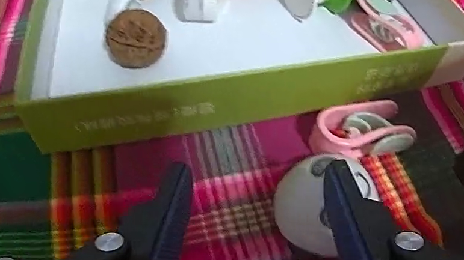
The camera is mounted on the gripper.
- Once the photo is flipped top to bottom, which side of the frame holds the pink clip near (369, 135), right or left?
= right
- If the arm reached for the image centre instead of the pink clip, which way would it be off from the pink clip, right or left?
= left
